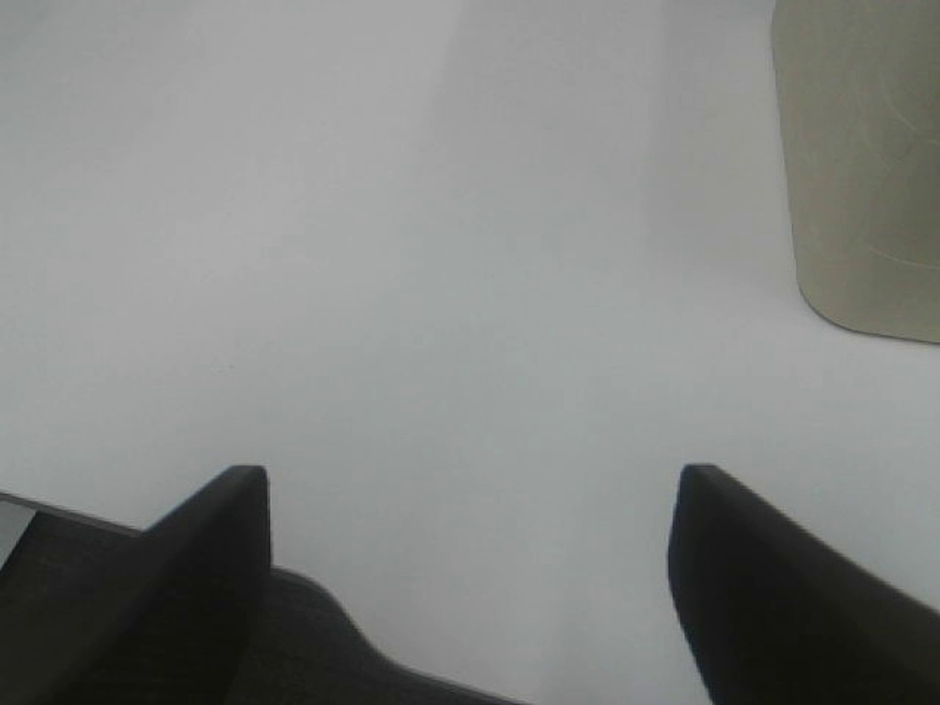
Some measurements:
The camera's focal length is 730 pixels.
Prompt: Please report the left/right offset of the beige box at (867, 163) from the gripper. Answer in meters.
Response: About 0.190 meters to the right.

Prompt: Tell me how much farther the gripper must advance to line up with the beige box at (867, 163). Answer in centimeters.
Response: 24.4 centimeters or so.

